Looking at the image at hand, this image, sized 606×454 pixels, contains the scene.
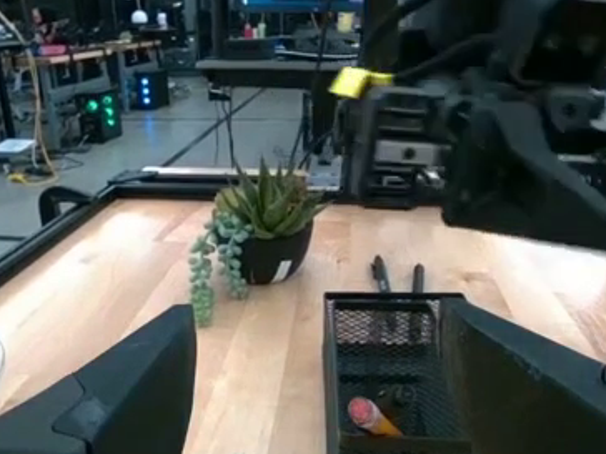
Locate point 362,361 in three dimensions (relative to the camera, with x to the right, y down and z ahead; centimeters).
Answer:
(4.3, 10.1, 40.9)

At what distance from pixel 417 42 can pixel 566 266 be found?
0.349 m

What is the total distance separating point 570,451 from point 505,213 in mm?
175

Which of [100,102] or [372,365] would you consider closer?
[372,365]

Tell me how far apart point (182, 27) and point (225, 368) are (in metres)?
5.264

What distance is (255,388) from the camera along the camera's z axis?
382mm

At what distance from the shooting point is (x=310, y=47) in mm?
1370

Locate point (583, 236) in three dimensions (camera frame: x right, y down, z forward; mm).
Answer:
(99, 4, 199)

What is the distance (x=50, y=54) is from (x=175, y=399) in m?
4.958

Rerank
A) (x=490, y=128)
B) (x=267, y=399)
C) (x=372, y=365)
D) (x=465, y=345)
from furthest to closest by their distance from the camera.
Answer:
(x=372, y=365) > (x=267, y=399) > (x=490, y=128) > (x=465, y=345)

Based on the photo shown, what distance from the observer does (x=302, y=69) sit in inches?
50.03

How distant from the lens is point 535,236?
0.719 ft

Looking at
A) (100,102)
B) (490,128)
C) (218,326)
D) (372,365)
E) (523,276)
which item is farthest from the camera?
(100,102)

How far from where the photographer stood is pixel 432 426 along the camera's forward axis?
34.7 cm

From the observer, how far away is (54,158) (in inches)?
172.27

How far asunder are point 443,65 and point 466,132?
0.324 ft

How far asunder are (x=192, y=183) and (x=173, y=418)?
0.753 metres

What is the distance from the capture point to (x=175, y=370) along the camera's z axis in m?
0.087

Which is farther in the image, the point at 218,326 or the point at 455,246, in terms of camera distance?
the point at 455,246

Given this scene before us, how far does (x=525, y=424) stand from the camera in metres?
0.079

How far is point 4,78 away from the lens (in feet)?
13.326

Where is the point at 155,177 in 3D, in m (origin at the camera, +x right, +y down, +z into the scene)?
(-0.232, -0.078, 0.831)
